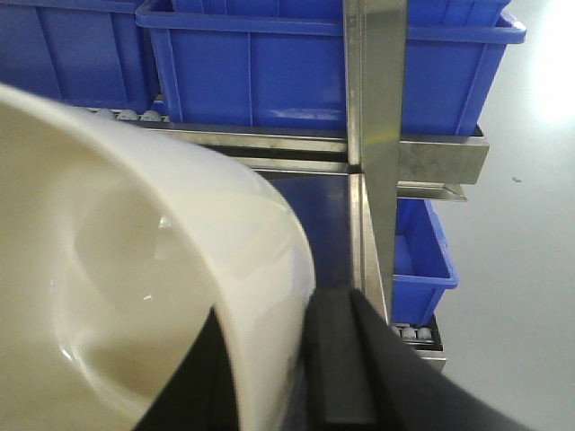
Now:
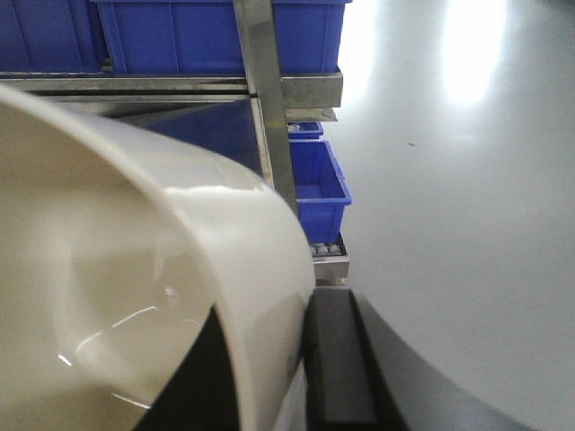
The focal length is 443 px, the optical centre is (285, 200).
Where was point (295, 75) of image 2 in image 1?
[417, 140]
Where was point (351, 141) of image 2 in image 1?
hidden
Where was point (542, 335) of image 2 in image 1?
out of view
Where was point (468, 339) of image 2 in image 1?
out of view
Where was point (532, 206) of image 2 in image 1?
out of view
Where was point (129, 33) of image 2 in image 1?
[191, 69]
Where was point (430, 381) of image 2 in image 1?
on the gripper
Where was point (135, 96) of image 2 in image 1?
hidden
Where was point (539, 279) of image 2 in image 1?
out of view
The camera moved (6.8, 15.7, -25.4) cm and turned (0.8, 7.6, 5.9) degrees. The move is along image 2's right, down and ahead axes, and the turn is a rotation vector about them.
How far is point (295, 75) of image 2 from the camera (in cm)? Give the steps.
Same point in image 1: (417, 140)
Lens distortion: small
Without the rotation = (417, 140) rotated by (-0.8, -7.6, -5.9) degrees = (349, 138)
Shift in y = 138 - 75 = 63 px
Pixels from centre = 138 - 200 = -62 px
Depth = (focal length * move down - pixels from centre * move ahead) / shift = (443 * 15.7 - (-62) * (-25.4)) / 63 = (6955.1 - 1574.8) / 63 = 5380.3 / 63 = 85.4 cm
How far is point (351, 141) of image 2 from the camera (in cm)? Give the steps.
Same point in image 1: hidden, so can't triangulate
Depth by eye ≈ 215.5 cm
